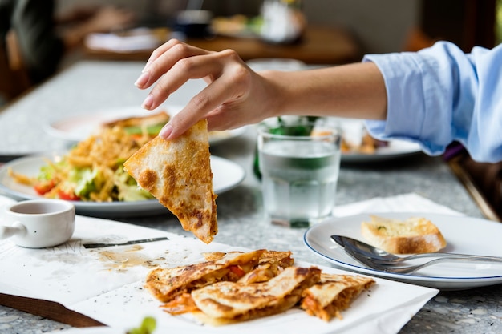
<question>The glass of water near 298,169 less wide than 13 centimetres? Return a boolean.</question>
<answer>True</answer>
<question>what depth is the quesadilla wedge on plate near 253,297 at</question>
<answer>76.9 centimetres.</answer>
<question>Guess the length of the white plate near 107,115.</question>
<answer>27.0 centimetres.</answer>
